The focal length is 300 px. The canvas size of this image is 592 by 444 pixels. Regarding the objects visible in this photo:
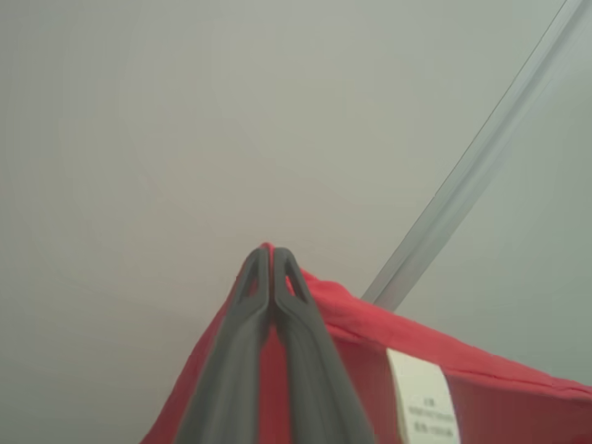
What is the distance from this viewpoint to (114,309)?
0.972 feet

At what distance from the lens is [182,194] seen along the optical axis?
0.28 meters

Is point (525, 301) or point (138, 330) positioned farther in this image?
point (525, 301)

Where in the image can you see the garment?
[504, 395]

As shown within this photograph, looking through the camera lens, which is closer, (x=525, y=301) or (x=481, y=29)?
(x=481, y=29)

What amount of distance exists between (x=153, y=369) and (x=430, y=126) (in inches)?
16.56

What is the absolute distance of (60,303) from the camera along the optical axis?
0.902 ft

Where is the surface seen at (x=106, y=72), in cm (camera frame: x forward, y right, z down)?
(23.8, -15.7, -12.5)

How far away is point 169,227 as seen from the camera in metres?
0.29

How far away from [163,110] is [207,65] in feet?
0.18

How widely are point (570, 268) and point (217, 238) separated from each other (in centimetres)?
61.1

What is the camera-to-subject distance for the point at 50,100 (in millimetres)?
231

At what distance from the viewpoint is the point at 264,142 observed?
0.979 ft

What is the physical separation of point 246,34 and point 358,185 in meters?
0.19

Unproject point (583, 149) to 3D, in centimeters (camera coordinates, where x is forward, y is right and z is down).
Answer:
(47.0, 43.1, -10.9)

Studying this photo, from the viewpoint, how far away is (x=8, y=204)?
236 mm

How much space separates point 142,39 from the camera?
241 millimetres

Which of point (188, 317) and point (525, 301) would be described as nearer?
point (188, 317)
